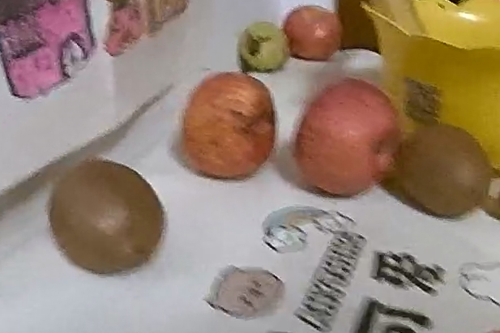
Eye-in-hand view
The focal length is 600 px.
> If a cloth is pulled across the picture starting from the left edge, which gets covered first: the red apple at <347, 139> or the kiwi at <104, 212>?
The kiwi.
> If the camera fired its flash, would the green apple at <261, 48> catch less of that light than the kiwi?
Yes.
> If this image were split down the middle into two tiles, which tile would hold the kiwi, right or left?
Left.
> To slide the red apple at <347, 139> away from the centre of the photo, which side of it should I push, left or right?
Left.
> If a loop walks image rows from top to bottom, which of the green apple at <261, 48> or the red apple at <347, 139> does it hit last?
The red apple.
